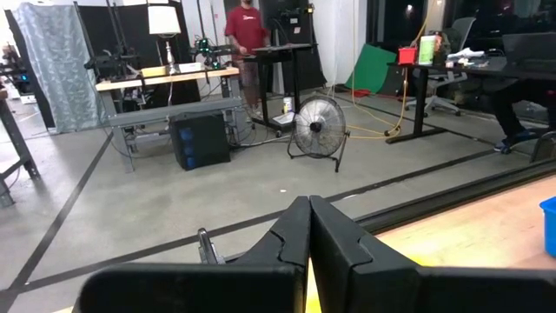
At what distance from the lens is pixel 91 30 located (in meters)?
2.972

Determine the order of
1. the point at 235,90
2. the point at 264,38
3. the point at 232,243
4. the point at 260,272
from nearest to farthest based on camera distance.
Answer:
the point at 260,272
the point at 232,243
the point at 235,90
the point at 264,38

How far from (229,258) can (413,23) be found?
4389 mm

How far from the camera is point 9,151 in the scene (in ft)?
8.822

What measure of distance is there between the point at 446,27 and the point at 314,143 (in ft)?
8.604

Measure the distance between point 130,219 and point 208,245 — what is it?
1890 mm

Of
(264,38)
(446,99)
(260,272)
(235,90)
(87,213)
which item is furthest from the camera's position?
(446,99)

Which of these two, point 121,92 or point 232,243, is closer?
point 232,243

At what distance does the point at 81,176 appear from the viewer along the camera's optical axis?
262.6 cm

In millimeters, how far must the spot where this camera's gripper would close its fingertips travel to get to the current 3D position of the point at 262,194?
1979

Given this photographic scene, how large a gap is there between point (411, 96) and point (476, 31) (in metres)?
1.023

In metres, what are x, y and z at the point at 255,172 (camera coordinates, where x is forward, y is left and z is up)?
(2.417, 0.212, -0.111)

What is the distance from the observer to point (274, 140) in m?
3.061

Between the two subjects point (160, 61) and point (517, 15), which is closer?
point (160, 61)

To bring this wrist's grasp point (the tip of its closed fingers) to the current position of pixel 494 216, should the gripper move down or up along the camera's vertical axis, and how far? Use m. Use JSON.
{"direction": "down", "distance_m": 0.056}

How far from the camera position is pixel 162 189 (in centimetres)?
226.8

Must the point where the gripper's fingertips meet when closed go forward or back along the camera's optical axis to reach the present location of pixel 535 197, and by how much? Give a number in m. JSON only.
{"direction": "forward", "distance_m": 0.283}

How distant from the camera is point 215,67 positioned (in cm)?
261.1

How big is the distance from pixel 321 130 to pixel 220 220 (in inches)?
42.61

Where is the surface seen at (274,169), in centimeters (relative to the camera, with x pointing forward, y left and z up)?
(242.4, 5.5, -8.9)

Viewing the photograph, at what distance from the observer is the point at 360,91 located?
15.162 feet

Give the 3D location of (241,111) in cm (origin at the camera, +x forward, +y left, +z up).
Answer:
(296.7, 41.6, 50.4)

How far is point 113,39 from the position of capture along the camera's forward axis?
3.031 m

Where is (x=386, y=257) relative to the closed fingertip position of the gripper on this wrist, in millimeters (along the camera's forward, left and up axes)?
(-49, -13, -2)

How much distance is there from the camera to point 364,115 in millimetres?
3627

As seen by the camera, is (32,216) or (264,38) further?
(264,38)

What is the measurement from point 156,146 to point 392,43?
352.2 cm
